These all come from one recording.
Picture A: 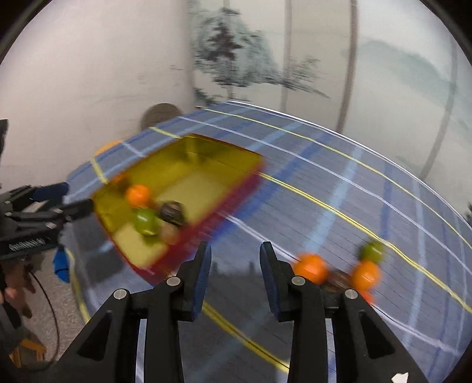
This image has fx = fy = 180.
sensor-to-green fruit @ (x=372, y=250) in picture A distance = 6.7 inches.
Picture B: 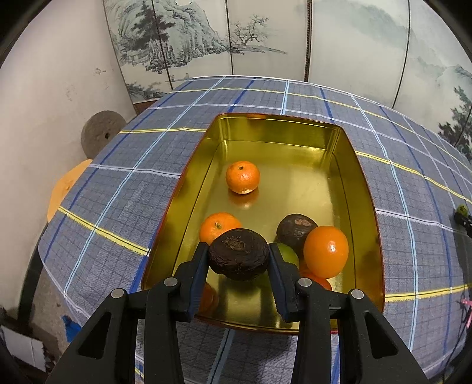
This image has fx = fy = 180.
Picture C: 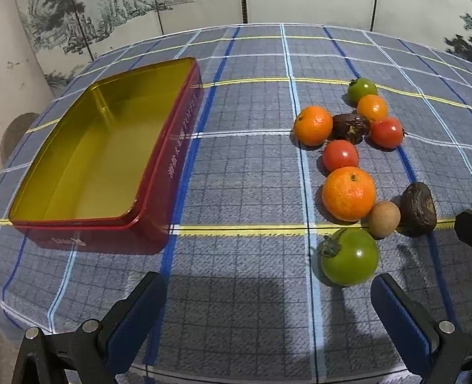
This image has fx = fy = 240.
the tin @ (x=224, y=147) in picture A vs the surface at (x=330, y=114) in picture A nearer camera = The tin @ (x=224, y=147) in picture A.
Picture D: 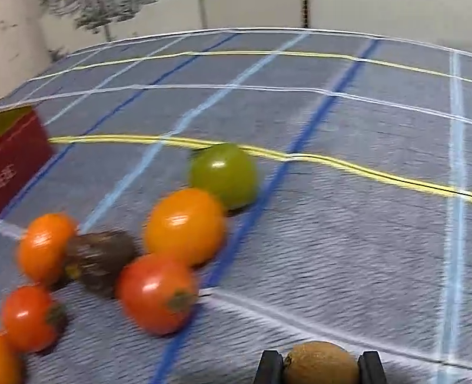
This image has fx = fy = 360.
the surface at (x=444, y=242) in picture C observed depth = 5.5 inches.
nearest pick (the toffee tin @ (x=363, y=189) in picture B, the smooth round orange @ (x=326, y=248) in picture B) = The smooth round orange.
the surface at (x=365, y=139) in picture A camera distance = 25.9 inches.
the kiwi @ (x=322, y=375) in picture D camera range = 3.7 inches.
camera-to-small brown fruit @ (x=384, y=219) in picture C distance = 5.6 inches.
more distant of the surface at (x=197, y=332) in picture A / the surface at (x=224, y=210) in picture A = The surface at (x=224, y=210) in picture A.
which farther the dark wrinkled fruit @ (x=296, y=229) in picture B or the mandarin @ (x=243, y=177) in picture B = The mandarin.
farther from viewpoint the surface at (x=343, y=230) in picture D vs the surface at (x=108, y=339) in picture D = The surface at (x=343, y=230) in picture D.
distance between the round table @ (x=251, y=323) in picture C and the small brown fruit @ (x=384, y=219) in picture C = 4.4 inches.
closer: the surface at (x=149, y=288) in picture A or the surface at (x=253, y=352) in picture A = The surface at (x=253, y=352) in picture A.
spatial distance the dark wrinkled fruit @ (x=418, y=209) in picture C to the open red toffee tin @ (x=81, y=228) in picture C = 9.4 inches.
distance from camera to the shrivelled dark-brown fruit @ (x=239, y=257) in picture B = 4.0 inches.
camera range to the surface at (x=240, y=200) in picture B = 7.9 inches.
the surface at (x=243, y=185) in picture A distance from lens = 9.4 inches.
